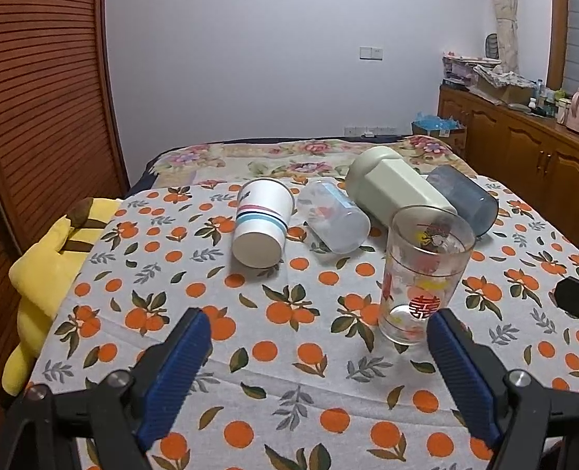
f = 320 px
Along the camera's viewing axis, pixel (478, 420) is 62 mm out.
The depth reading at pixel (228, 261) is 347 mm.
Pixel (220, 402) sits 210 mm from the camera.
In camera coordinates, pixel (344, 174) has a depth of 1187 mm.
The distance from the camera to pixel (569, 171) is 1057 mm.
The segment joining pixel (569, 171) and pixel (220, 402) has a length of 1657 mm.
